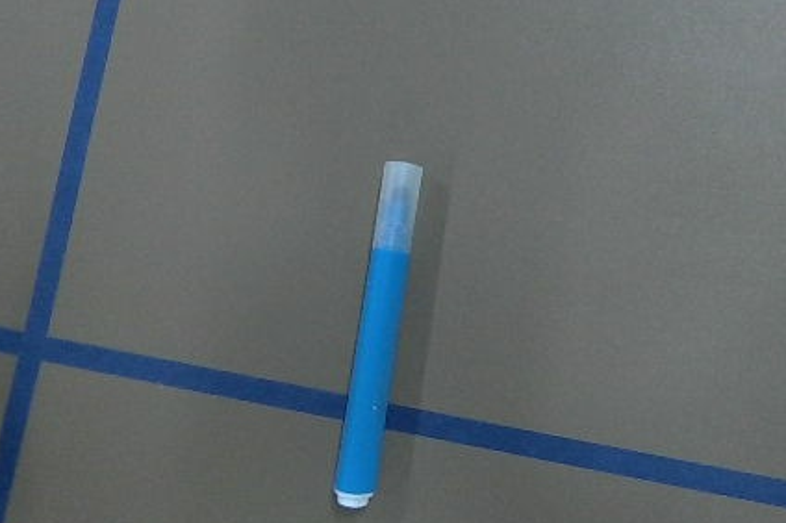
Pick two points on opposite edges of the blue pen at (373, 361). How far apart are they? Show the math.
True span ≈ 13.3 cm
Edges: (352, 506), (403, 161)
Span in pixels = √((403 − 352)² + (506 − 161)²) = 349 px
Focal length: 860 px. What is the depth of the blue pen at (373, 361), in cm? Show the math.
Depth = focal length × true span ÷ span in pixels = 860 × 13.3 ÷ 349 = 32.8 cm
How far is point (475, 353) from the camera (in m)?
0.340
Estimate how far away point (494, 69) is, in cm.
35.4
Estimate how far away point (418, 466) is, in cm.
33.5
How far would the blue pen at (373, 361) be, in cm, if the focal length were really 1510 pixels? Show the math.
Depth = focal length × true span ÷ span in pixels = 1510 × 13.3 ÷ 349 = 57.5 cm
